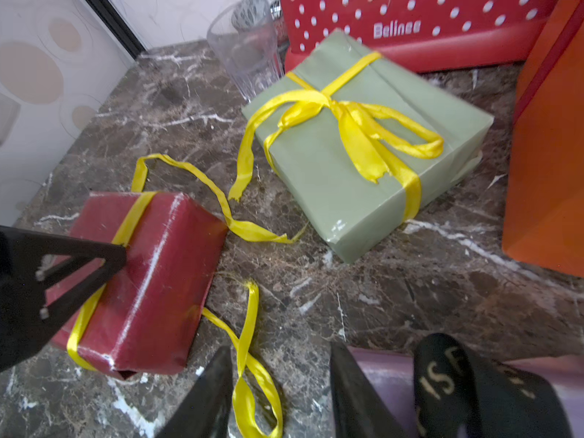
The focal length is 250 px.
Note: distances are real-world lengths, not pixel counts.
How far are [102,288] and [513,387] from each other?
0.251 m

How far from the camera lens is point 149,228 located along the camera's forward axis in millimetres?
202

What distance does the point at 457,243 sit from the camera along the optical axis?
202mm

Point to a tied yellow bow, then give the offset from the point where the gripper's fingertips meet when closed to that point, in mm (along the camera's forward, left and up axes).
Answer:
[348,121], offset (92, -47, 118)

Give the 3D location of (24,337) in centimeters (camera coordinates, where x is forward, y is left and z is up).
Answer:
(12.3, 14.2, -5.9)

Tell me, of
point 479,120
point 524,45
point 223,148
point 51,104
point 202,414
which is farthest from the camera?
point 51,104

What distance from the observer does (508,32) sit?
22.6 centimetres

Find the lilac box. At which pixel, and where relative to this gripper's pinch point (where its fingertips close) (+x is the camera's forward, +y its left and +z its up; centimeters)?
[386, 375], offset (1.5, -4.5, -1.4)

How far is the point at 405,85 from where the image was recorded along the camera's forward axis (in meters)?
0.198

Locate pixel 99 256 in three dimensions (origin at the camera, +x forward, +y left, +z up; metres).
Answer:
(0.167, 0.137, -0.025)

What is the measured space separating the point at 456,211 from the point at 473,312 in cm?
7.5

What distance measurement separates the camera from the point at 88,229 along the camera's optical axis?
228 millimetres

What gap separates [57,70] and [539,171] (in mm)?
792

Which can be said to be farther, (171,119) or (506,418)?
(171,119)

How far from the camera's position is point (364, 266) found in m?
0.215

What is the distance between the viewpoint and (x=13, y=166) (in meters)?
0.464

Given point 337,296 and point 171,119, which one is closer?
point 337,296

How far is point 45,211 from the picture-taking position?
1.349ft

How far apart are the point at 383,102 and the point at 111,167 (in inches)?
17.18
